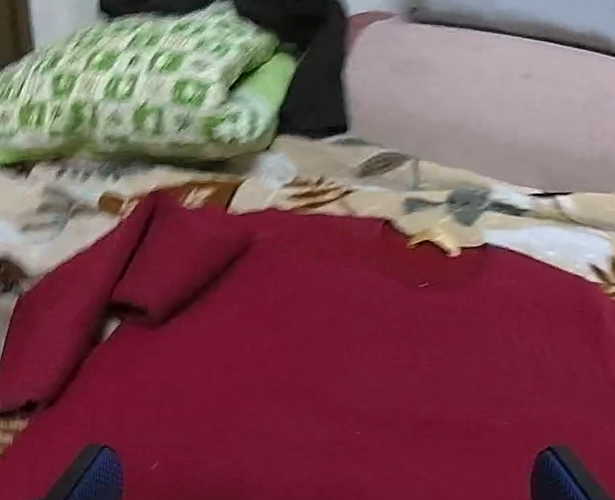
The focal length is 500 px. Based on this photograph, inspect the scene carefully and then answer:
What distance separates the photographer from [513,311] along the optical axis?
1.192 feet

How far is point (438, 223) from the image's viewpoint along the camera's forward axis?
479mm

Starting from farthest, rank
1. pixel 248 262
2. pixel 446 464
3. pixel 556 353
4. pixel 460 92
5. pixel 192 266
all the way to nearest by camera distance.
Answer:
pixel 460 92 → pixel 248 262 → pixel 192 266 → pixel 556 353 → pixel 446 464

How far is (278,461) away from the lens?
24.5 cm

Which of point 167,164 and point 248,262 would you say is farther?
point 167,164

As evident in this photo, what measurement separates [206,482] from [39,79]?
0.589 meters

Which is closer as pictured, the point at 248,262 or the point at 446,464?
the point at 446,464

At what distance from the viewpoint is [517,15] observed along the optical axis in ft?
1.951

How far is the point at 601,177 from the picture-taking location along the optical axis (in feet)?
1.649

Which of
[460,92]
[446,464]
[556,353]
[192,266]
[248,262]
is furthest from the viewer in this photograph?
[460,92]

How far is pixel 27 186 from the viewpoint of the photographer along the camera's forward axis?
0.592 m

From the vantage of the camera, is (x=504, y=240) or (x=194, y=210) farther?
(x=504, y=240)

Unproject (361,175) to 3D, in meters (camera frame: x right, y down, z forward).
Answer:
(0.064, -0.092, 0.600)

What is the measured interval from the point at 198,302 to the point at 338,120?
34.1 centimetres

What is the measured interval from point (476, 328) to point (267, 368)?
154 millimetres

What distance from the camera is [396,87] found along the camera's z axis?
0.598 meters

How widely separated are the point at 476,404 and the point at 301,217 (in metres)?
0.266

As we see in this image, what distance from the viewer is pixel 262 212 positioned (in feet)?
1.615

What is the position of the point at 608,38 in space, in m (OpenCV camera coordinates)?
(0.402, -0.302, 0.545)

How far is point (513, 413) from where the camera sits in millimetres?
269

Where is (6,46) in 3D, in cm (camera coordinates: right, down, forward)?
(-76.5, -54.5, 103.4)

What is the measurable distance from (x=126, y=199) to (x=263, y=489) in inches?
15.54

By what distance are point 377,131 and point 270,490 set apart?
1.556ft
